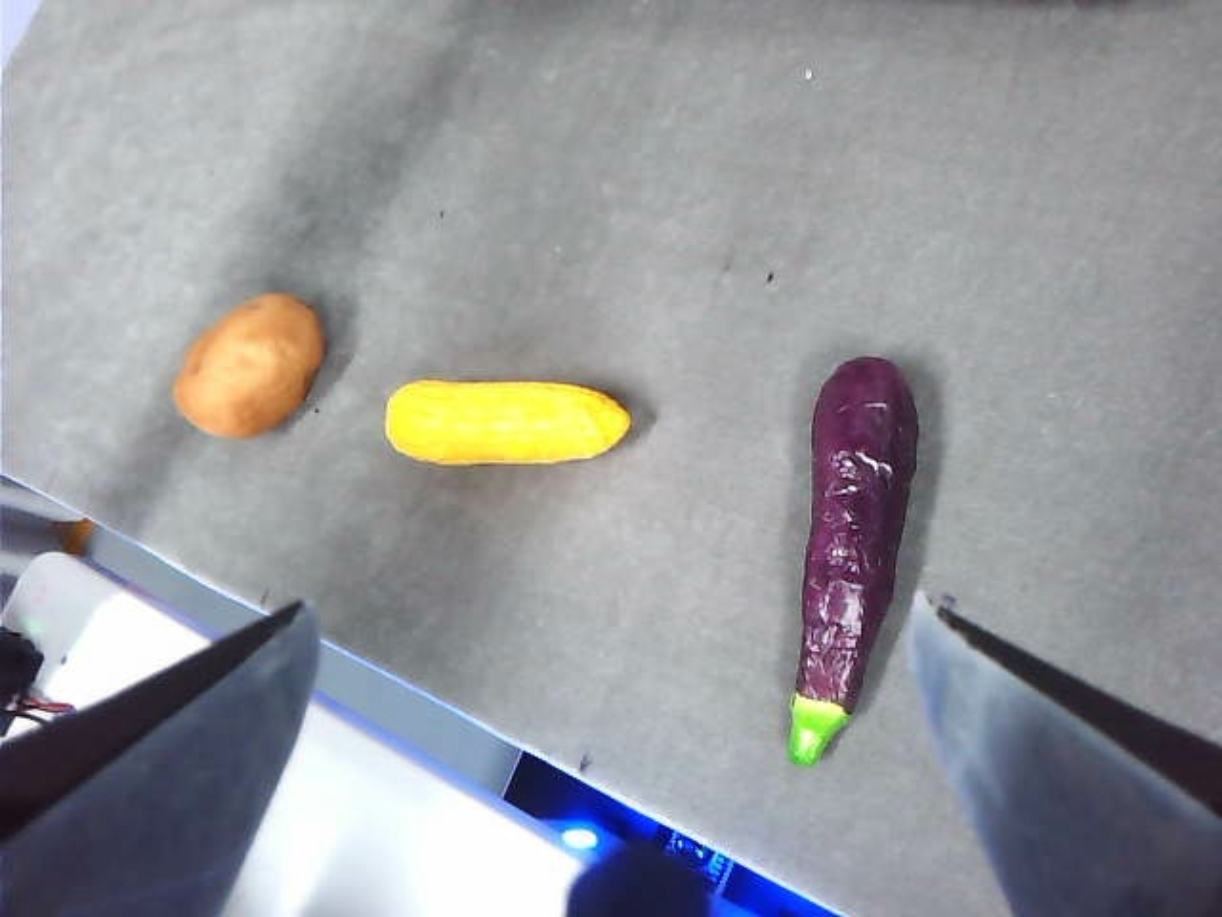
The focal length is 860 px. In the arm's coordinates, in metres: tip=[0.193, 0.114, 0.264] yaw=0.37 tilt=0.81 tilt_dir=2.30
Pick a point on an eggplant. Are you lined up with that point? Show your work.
Eggplant: pixel (858, 526)
Spot straight below the gripper: (828, 731)
Offset right in the picture ≈ 0.020 m
Offset up in the picture ≈ 0.075 m
Picture right, in the arm's axes = (cos(yaw), sin(yaw)) = (cos(0.37), sin(0.37)) = (0.932, 0.362)
Picture up, in the arm's axes = (-sin(yaw), cos(yaw)) = (-0.362, 0.932)
Move = offset right · picture right + offset up · picture up = 0.020 · (0.932, 0.362) + 0.075 · (-0.362, 0.932) = (-0.009, 0.077) m
Goal = tip + move = (0.193, 0.114) + (-0.009, 0.077) = (0.184, 0.191) m
Distance to move = √((-0.009)² + 0.077²) = 0.078 m
Lined up (within 0.02 m)? 0.078 ≥ 0.02, so no
